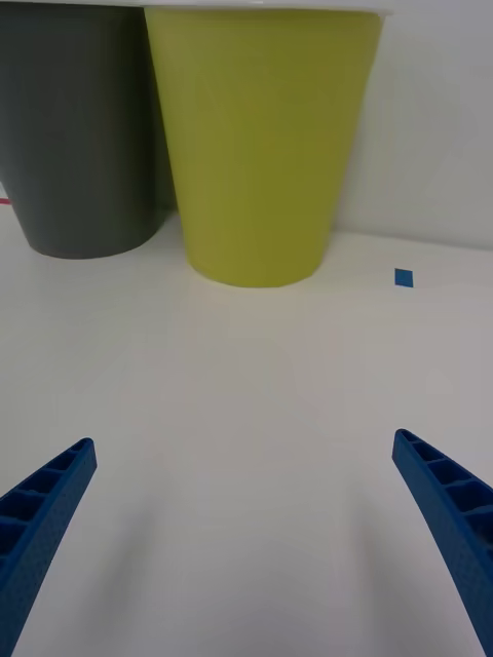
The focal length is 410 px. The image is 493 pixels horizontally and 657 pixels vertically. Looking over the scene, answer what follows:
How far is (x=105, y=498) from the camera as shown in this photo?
22.8cm

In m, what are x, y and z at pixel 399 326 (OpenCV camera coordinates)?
(0.143, -0.004, 0.369)

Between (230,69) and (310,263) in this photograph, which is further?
(310,263)

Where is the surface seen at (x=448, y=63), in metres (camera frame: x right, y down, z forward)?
(0.207, -0.271, 0.401)

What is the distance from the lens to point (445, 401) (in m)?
0.296

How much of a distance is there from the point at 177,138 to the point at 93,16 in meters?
0.105

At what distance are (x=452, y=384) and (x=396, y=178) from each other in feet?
0.928

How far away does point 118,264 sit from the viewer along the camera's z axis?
44.6 centimetres

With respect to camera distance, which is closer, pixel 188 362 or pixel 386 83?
pixel 188 362

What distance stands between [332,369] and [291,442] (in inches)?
3.22

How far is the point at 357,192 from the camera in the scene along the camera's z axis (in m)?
0.502

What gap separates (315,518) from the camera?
0.223 meters

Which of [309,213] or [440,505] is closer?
[440,505]

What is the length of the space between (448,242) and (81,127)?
1.455 feet

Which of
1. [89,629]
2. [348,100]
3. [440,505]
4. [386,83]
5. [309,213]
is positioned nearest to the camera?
[440,505]

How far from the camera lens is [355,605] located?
190 millimetres

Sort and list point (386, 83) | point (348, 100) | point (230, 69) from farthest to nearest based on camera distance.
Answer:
point (386, 83), point (348, 100), point (230, 69)

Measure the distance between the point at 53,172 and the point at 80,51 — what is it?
107mm

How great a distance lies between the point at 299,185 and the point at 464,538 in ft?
1.012

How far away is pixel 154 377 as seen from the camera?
1.008 feet

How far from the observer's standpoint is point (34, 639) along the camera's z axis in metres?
0.176

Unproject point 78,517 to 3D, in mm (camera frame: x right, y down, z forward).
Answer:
(-90, 102, 219)

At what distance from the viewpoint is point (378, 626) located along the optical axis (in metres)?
0.183
